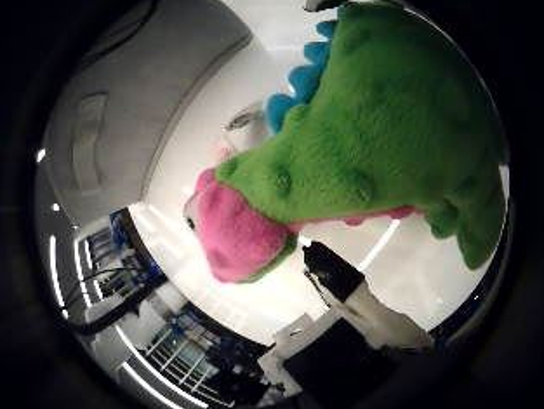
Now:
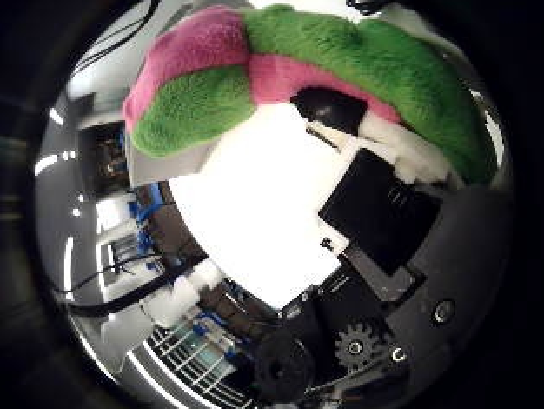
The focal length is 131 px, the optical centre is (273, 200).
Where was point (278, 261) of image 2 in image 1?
[233, 310]
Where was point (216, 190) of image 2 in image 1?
[160, 226]
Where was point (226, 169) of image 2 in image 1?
[164, 208]
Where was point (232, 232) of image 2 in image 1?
[183, 272]
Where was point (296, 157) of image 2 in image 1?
hidden
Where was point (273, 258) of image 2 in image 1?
[228, 306]
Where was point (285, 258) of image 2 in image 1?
[240, 310]
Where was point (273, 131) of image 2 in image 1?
hidden
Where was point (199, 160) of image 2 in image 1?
[136, 192]
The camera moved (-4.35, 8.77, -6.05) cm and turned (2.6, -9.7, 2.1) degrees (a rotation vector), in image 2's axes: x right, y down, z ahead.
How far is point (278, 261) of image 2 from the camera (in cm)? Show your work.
Match in image 1: (233, 310)
Lens distortion: too large to triangulate
Depth by eye ≈ 24.8 cm
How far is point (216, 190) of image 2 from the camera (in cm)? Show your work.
Match in image 1: (160, 226)
Lens distortion: too large to triangulate
Depth by eye ≈ 28.2 cm
